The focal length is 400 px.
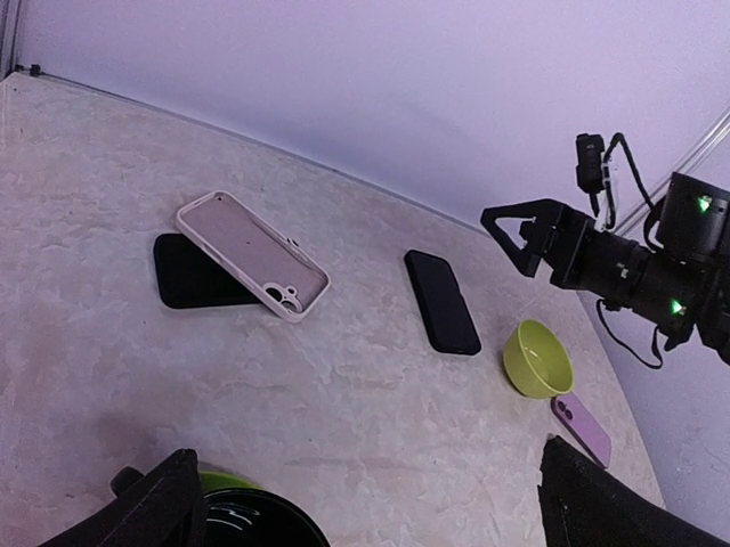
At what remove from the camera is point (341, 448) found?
12.06 inches

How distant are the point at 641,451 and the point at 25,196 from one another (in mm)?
957

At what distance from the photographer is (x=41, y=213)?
27.3cm

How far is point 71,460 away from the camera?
0.187 metres

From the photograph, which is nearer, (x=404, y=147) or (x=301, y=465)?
(x=301, y=465)

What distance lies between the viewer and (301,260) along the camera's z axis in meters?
0.396

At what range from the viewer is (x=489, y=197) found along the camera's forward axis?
0.706 m

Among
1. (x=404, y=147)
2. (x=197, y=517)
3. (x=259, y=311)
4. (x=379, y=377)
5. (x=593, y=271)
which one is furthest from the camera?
(x=404, y=147)

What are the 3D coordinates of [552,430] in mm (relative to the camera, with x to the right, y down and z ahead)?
(246, 207, 467)

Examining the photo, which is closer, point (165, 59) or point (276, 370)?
point (276, 370)

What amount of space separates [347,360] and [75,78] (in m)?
0.524

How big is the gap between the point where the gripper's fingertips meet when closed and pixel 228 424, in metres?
0.211

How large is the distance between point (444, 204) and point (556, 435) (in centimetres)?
43.2

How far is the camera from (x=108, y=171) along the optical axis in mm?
346

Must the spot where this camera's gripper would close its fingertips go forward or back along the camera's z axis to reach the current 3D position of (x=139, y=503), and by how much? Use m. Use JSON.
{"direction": "back", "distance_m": 0.030}

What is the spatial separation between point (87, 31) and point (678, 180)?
2.155ft

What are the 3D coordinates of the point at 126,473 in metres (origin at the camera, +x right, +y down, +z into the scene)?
(-0.117, 0.097, 0.155)

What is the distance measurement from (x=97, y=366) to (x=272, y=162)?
35.0cm

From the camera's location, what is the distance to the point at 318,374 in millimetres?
342

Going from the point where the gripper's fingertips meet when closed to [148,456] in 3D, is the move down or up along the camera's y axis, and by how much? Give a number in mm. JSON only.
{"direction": "down", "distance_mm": 70}

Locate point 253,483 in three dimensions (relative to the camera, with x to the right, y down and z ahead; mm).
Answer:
(-79, 148, 250)

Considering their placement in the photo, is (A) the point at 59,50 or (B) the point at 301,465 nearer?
(B) the point at 301,465

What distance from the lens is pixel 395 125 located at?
571mm

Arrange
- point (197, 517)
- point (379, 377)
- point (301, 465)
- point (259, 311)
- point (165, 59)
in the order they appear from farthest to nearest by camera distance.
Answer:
point (165, 59)
point (379, 377)
point (259, 311)
point (301, 465)
point (197, 517)

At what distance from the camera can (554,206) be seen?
1.038ft

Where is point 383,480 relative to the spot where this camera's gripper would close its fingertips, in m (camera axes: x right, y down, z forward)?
(0.013, 0.121, 0.211)

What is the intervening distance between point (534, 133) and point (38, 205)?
0.690 m
